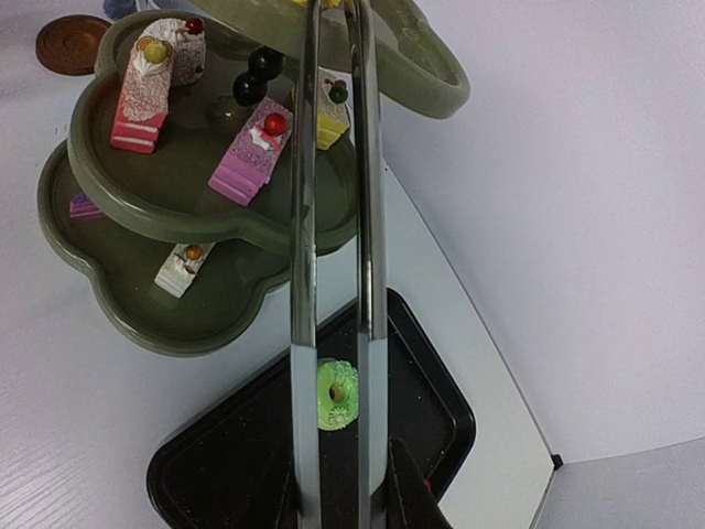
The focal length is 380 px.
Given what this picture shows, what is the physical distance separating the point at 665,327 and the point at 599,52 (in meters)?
0.394

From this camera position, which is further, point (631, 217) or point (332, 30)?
point (631, 217)

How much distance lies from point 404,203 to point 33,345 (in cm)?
51.1

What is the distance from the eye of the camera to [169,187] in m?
0.192

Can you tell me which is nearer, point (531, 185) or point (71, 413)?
point (71, 413)

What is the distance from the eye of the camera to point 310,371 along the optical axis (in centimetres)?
7.5

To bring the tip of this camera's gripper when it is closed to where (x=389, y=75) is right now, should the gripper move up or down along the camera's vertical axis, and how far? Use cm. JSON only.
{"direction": "up", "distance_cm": 12.9}

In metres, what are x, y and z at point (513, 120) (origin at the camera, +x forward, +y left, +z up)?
(0.463, -0.234, 0.200)

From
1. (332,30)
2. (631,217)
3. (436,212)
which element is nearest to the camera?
(332,30)

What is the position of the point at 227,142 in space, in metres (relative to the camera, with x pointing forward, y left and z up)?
(0.233, 0.077, 0.081)

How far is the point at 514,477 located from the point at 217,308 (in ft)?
1.682

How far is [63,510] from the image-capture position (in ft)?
0.599

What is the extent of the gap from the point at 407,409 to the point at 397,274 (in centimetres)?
17.4

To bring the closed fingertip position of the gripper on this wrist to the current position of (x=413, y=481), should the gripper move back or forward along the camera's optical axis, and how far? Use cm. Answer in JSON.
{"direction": "back", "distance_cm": 2.5}

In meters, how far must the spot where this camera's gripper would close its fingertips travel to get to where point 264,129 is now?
0.176

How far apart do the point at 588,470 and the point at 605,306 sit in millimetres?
342

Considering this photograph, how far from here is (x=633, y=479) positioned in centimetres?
44.4

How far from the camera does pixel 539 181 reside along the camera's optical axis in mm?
473

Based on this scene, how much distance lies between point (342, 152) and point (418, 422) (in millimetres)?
319

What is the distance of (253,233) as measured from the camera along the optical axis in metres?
0.206

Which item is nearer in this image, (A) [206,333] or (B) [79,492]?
(B) [79,492]

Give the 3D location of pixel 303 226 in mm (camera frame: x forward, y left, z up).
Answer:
(82, 9, 8)

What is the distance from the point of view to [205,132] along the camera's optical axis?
0.738ft

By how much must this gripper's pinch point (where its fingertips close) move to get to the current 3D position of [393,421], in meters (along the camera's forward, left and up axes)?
(0.306, -0.056, -0.124)

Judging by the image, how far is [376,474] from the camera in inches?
2.79

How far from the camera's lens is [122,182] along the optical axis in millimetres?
174

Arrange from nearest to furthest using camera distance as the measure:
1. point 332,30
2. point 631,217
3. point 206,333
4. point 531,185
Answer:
point 332,30 < point 206,333 < point 631,217 < point 531,185
